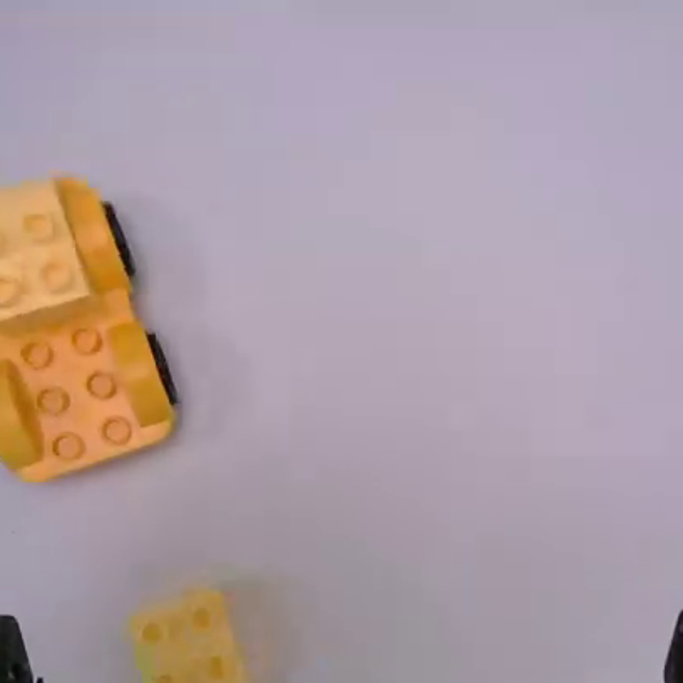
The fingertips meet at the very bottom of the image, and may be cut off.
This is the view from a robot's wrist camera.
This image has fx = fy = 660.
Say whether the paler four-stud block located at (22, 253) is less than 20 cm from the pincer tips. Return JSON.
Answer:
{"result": true}
